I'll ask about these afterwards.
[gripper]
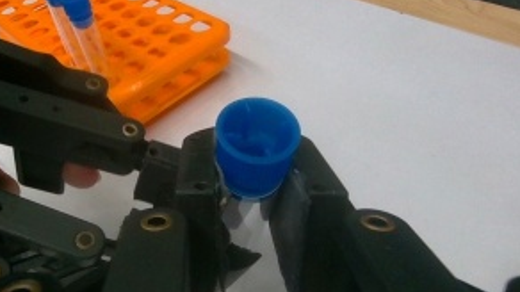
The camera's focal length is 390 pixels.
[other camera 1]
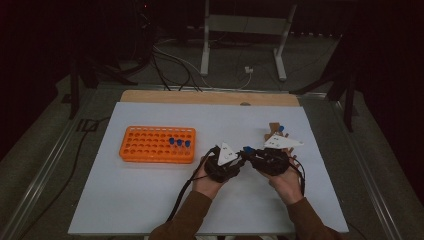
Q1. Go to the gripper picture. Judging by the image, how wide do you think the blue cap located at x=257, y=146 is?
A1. 17 mm

